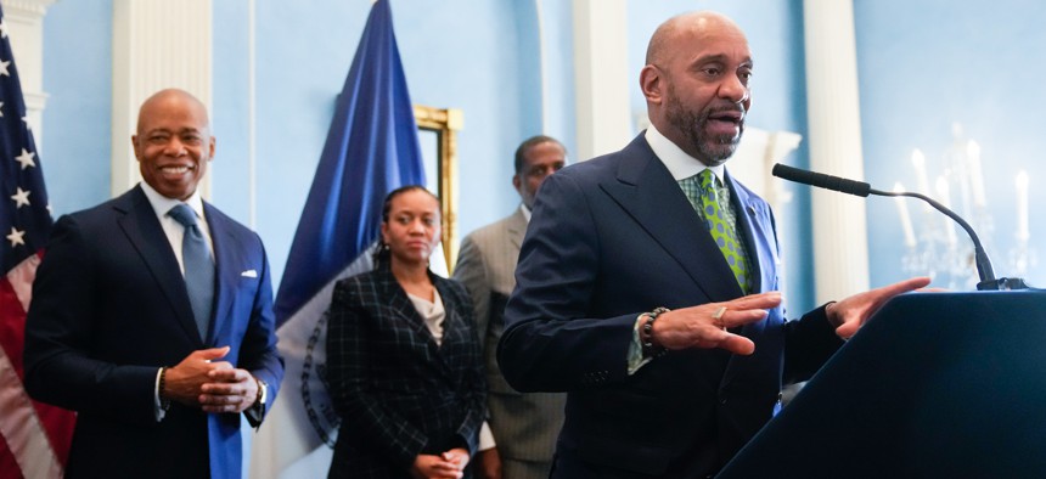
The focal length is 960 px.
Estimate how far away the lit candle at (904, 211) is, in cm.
518.8
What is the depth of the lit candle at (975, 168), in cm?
487.1
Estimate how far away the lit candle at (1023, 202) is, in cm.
492.2
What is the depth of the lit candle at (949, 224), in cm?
483.8
